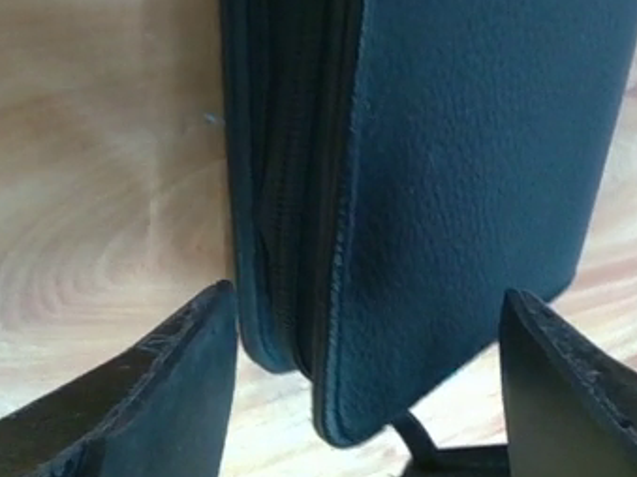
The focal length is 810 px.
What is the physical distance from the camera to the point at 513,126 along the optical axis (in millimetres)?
163

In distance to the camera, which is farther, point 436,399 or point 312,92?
point 436,399

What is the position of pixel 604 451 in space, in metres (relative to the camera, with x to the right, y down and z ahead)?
(0.030, 0.022, 0.083)

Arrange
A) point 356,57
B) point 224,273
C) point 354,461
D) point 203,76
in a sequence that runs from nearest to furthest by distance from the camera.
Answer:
point 356,57, point 203,76, point 224,273, point 354,461

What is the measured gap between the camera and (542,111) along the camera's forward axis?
16.8 centimetres

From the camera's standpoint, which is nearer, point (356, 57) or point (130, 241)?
point (356, 57)

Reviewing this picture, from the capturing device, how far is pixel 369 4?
122mm

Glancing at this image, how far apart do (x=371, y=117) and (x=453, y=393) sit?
16.5cm

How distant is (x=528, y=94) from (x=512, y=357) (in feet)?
0.187

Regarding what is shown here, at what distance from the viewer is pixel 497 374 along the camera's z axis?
0.289m

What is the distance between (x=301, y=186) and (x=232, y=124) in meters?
0.022

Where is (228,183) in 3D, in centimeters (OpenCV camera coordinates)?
(-1.8, -1.1, 16.7)

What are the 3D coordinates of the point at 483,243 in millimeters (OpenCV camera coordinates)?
(36, 1, 176)

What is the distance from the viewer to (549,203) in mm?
192

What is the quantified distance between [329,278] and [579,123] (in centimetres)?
7.8

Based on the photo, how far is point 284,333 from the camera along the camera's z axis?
0.163 meters

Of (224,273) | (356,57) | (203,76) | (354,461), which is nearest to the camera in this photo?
(356,57)

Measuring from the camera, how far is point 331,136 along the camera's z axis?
0.132 metres

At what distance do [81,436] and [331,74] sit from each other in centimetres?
7.0

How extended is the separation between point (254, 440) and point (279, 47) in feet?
0.392

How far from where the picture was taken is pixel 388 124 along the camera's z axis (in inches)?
5.30

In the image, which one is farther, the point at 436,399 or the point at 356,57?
the point at 436,399

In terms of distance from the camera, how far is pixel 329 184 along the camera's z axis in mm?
136
